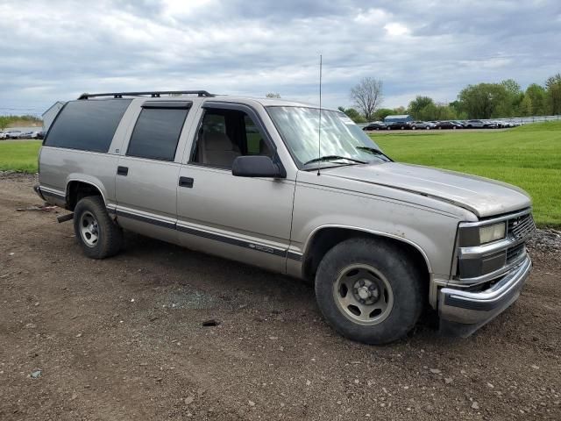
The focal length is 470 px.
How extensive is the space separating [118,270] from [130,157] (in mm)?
1337

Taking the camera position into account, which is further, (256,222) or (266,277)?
(266,277)

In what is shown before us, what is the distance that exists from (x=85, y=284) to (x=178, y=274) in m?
0.98

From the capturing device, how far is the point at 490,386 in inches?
125

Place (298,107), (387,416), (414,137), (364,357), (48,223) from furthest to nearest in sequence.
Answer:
(414,137) > (48,223) > (298,107) > (364,357) > (387,416)

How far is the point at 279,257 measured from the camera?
13.3ft

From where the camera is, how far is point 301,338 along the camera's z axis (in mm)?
3857

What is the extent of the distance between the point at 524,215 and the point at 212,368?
271cm

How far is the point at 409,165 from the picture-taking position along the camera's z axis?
187 inches

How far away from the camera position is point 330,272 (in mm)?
3729

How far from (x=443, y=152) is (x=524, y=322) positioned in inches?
688

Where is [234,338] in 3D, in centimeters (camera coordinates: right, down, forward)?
(-37, 104, 384)

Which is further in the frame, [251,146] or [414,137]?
[414,137]

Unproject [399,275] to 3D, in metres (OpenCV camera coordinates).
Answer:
(0.86, 0.47, 3.41)

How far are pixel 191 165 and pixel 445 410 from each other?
305 centimetres

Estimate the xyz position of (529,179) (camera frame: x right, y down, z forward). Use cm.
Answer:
(588, -73, 1114)

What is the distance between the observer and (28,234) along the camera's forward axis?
7.21 meters

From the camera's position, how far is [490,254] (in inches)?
129

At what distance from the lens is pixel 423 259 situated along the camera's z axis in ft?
11.2

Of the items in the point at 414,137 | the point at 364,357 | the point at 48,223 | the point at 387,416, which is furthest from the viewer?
the point at 414,137

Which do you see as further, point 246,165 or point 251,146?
point 251,146

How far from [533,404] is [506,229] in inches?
47.5

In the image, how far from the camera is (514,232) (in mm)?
3600
